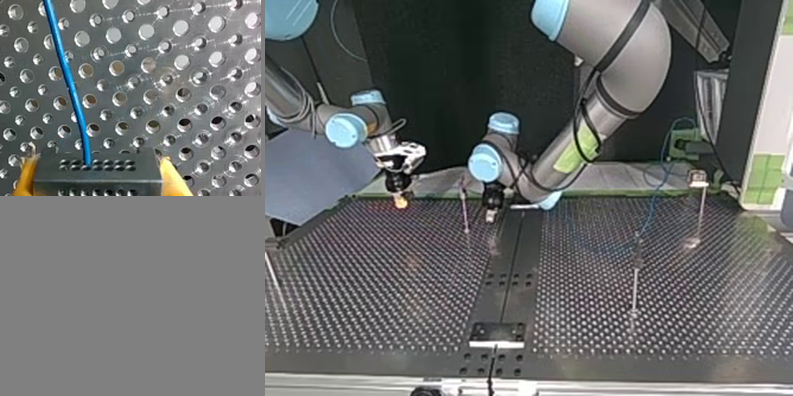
What's the camera depth reading for pixel column 18, row 174 in centimeters? Answer in a sentence. From where the picture was taken, pixel column 18, row 174 is about 25.0 cm away.
What's the camera depth reading for pixel column 228, row 151 in centimeters? Answer in a sentence. From where the picture was taken, pixel column 228, row 151 is about 23.7 cm away.
What's the camera depth reading for the connector @ column 97, row 175 in centimeters? Answer in a sentence. From where the picture was taken, the connector @ column 97, row 175 is about 11.4 cm away.
